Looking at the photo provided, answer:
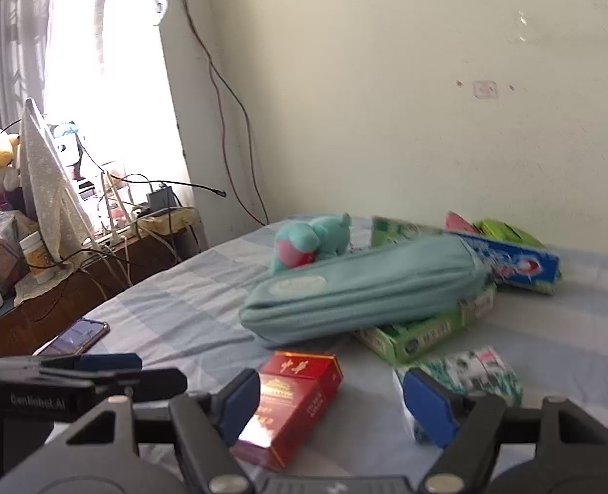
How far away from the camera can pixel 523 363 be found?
0.808 feet

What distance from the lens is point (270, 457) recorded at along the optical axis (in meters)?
0.191

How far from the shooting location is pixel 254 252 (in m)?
0.588

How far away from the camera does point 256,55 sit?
0.664 m

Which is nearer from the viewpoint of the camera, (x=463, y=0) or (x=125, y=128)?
(x=463, y=0)

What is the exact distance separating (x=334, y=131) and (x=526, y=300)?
1.405ft

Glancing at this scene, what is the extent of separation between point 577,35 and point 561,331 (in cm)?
34.9

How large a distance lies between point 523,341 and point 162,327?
40.3cm

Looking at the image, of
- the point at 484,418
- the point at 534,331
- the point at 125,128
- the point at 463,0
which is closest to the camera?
the point at 484,418

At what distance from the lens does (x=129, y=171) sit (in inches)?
33.49

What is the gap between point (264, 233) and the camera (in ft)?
2.193

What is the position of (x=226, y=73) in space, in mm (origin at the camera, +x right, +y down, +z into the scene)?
(-179, -393, 745)

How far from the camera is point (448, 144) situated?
480 millimetres

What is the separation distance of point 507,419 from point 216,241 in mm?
769

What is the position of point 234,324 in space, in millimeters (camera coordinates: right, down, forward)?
(-79, 85, 396)

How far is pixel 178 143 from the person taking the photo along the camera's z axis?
0.714 meters

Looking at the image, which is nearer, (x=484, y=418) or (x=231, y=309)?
(x=484, y=418)

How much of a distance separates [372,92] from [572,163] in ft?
1.031

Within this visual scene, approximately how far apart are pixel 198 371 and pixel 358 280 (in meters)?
0.176

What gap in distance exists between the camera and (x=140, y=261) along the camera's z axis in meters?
0.721

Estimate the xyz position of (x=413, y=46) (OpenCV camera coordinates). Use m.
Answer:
(0.148, -0.294, 0.450)

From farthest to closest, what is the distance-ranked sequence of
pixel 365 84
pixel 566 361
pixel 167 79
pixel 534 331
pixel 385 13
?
pixel 167 79
pixel 365 84
pixel 385 13
pixel 534 331
pixel 566 361
